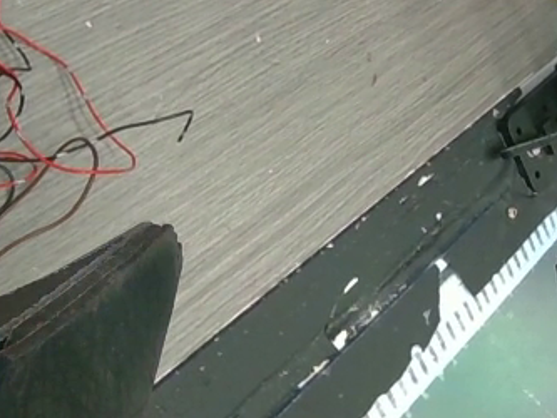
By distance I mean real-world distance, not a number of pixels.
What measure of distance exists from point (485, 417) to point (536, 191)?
177 millimetres

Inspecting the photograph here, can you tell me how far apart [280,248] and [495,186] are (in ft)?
0.635

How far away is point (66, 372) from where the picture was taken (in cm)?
10.2

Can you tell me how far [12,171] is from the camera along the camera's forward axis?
320 millimetres

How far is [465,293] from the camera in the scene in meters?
0.468

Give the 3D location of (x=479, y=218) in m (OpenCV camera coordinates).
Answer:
(0.149, 0.007, 0.476)

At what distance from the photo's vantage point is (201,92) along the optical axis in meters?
0.366

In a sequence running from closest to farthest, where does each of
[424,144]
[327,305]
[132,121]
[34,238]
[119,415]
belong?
[119,415] < [34,238] < [132,121] < [327,305] < [424,144]

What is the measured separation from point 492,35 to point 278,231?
0.243m

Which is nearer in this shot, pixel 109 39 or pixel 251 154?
pixel 109 39

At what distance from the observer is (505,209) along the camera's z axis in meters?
0.491

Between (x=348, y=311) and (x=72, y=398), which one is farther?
(x=348, y=311)

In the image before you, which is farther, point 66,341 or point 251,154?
point 251,154

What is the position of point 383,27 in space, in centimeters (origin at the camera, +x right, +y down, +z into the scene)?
(7.1, -12.3, 43.2)

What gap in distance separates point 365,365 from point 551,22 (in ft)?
1.087

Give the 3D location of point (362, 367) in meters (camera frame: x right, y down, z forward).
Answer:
(0.053, 0.099, 0.419)

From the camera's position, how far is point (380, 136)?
430mm

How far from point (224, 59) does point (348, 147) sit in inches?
3.85

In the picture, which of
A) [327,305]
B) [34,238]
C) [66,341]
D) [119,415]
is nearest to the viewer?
[66,341]

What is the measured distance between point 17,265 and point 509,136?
0.349m

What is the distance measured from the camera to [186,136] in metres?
0.362

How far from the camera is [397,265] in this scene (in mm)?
437

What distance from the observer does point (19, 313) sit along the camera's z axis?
0.322 feet
